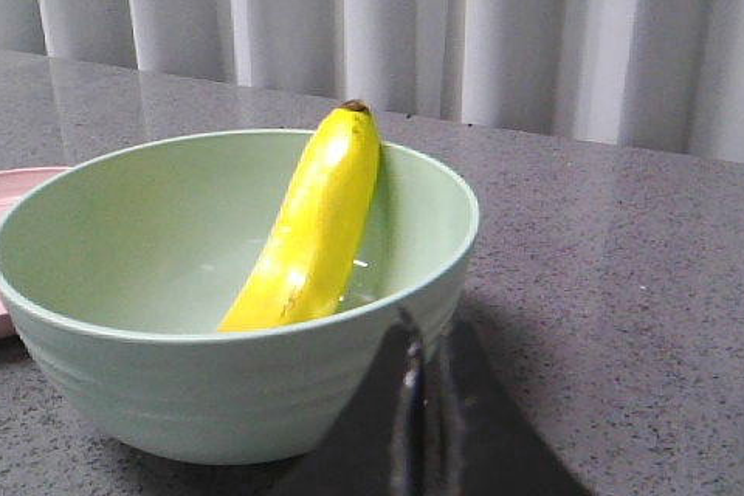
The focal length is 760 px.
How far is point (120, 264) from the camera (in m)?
0.375
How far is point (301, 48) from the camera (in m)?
0.815
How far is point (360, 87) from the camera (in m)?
0.793
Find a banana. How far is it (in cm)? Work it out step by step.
Position in the image: (303, 267)
Opposite edges: (279, 211), (356, 248)
Size in the image = sqrt((356 - 279)^2 + (248 - 211)^2) = 85 px
Actual size ≈ 4.1 cm
Distance = focal length * actual size / size in the image = 760 * 4.1 / 85 = 36.7 cm
